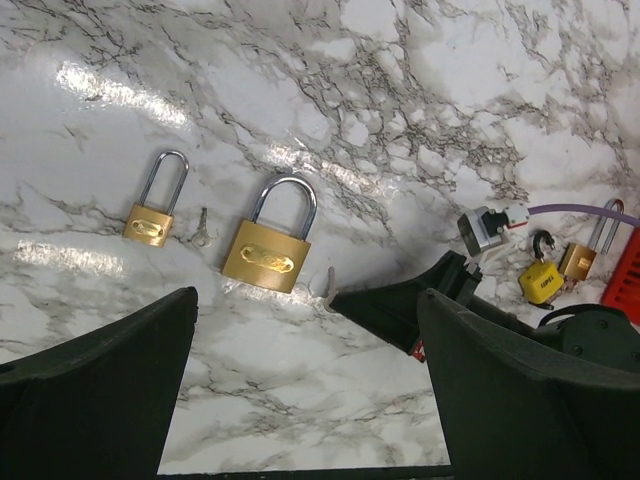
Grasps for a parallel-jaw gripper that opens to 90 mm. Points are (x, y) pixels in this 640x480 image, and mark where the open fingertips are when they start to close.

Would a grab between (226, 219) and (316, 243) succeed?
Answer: Yes

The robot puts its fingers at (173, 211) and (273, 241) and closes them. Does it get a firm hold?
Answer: No

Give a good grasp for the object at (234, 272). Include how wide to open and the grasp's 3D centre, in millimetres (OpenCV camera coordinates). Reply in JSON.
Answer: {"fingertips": [[229, 212], [317, 245]], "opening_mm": 88, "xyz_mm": [-40, -13, 342]}

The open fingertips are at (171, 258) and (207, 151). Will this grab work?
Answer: No

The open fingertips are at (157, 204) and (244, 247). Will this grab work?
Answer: No

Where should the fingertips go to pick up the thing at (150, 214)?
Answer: [[125, 183], [191, 207]]

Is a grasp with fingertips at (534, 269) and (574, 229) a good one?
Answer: No

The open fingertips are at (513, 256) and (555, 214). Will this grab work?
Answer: No

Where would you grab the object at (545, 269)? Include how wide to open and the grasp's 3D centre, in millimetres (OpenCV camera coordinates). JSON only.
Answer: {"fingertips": [[516, 288], [558, 248]], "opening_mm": 83, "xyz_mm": [280, 30, 507]}

